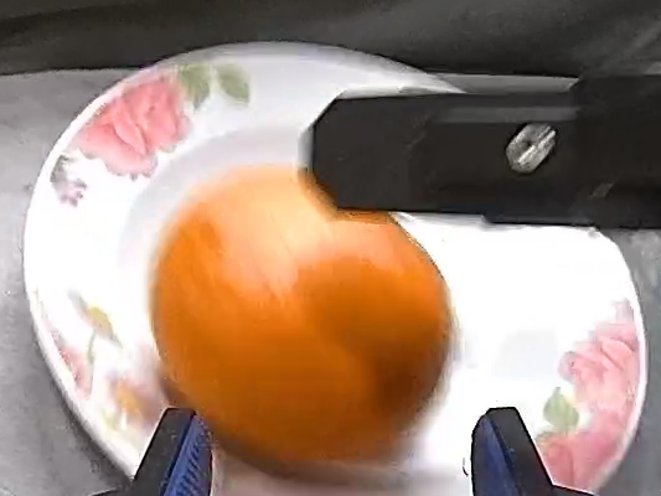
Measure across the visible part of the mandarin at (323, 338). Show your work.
True size: about 5.8 cm
Opposite edges: (159, 253), (432, 395)
Size in pixels = sqrt((432 - 159)^2 + (395 - 253)^2) = 308 px
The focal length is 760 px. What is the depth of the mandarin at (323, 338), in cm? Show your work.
Depth = focal length * true size / size in pixels = 760 * 5.8 / 308 = 14.3 cm
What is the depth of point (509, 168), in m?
0.095
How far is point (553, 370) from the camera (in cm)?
21.5
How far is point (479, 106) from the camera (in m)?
0.098
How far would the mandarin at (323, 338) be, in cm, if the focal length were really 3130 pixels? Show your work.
Depth = focal length * true size / size in pixels = 3130 * 5.8 / 308 = 58.9 cm
